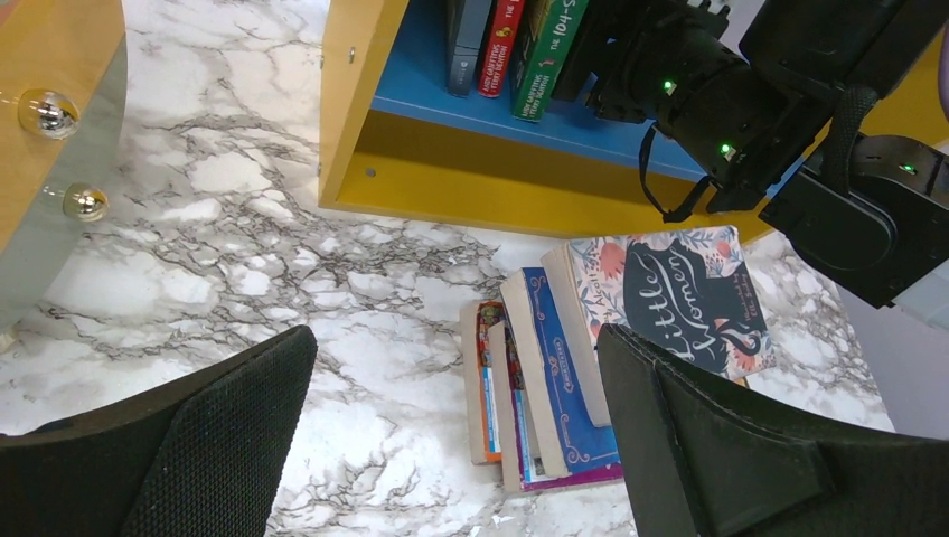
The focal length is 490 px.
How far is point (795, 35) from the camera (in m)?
0.22
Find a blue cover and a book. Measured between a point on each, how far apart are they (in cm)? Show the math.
Blue cover: at (588, 442), depth ≈ 32.9 cm
Book: at (657, 282), depth ≈ 37.5 cm
Gap in the image plane ≈ 12.6 cm
Depth gap = 37.5 − 32.9 = 4.6 cm
Total distance = √(gap in the image plane² + depth gap²) = √(12.6² + 4.6²) = 13.4 cm
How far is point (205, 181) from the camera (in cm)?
38.5
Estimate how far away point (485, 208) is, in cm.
48.4
